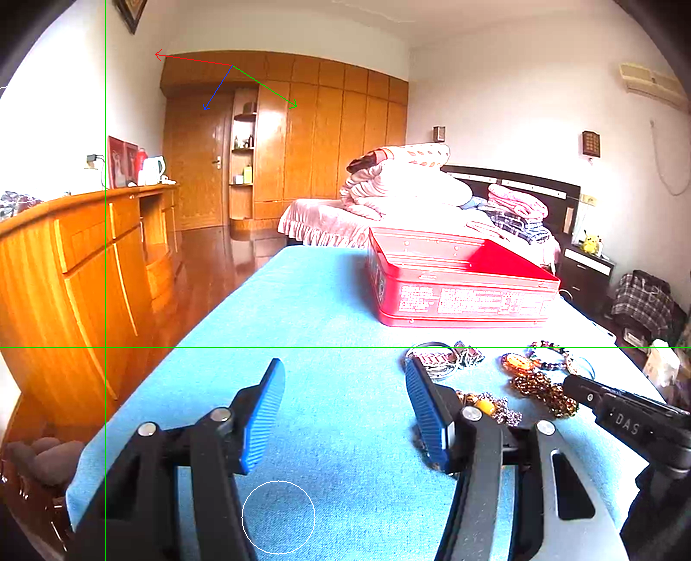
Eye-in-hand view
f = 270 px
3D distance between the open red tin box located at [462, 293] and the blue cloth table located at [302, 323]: 17 centimetres
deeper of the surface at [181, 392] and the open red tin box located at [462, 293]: the open red tin box located at [462, 293]
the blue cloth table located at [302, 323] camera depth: 27 centimetres
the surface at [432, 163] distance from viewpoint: 125 centimetres
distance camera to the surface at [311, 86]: 271 centimetres
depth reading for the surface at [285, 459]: 13 centimetres
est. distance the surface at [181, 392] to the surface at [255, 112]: 360 centimetres
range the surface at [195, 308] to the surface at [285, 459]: 145 centimetres
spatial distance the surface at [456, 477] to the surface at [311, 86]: 389 centimetres
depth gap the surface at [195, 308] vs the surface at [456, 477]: 122 centimetres
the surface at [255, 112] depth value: 266 centimetres
